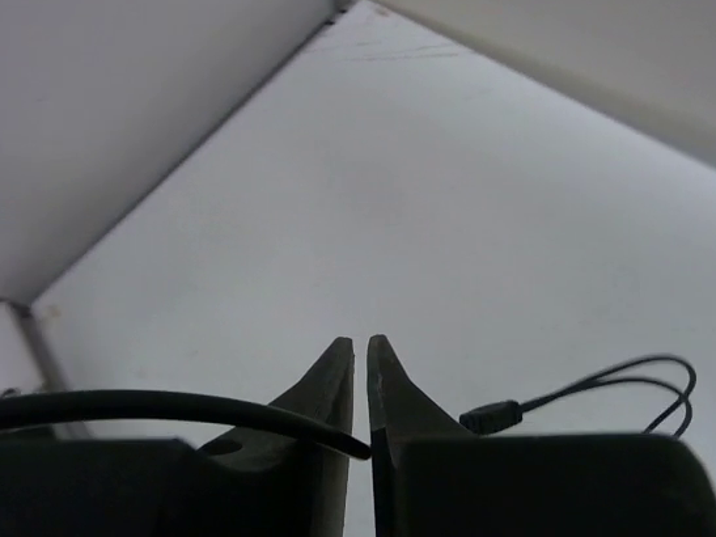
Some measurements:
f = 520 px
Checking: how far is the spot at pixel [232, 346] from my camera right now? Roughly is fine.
About 62 centimetres.
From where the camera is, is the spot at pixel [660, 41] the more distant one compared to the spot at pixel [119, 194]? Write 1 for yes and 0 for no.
0
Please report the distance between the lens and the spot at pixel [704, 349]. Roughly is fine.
About 44 centimetres.
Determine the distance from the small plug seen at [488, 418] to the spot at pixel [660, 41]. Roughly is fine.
About 39 centimetres.
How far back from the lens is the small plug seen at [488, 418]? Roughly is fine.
About 47 centimetres.
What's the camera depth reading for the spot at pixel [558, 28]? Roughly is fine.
About 56 centimetres.
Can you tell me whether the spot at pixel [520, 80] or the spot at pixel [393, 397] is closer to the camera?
The spot at pixel [393, 397].
